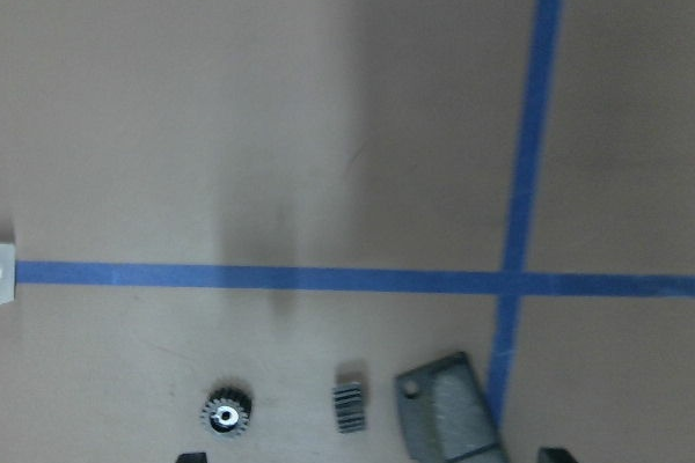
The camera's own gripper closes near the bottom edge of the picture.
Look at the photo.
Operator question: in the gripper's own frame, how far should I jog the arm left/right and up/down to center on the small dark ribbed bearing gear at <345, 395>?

left 0.4 cm, down 2.3 cm

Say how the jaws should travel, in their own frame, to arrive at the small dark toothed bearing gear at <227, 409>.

left 6.6 cm, down 2.9 cm, forward 11.8 cm

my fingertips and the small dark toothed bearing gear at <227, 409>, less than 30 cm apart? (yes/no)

yes

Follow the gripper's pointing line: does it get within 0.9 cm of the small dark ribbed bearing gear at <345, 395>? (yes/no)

no

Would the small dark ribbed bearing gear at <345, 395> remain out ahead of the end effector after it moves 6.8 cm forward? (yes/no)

yes

